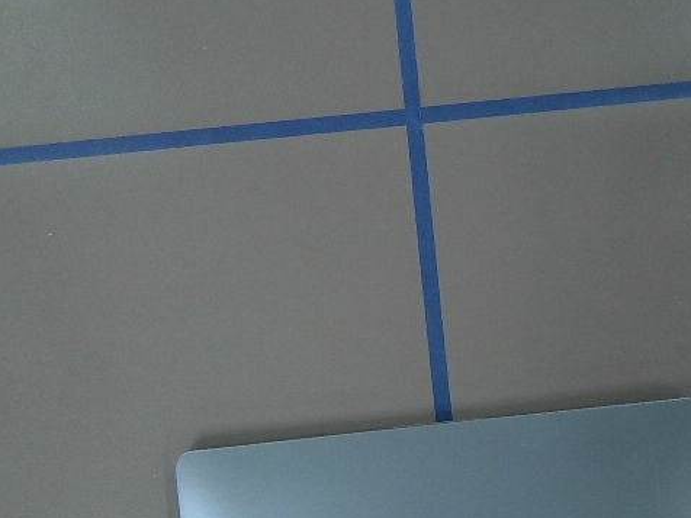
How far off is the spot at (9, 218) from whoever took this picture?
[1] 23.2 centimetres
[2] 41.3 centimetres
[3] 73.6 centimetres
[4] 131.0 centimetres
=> 2
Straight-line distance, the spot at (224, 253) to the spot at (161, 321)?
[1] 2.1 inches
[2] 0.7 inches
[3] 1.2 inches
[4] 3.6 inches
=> 1
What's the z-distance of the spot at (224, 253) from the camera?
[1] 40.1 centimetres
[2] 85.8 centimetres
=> 1
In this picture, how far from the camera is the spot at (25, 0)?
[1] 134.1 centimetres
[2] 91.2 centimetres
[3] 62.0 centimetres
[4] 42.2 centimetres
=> 4
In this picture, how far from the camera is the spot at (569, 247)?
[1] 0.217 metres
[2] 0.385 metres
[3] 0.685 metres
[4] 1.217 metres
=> 2
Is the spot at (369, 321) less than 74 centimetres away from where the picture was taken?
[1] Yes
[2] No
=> 1
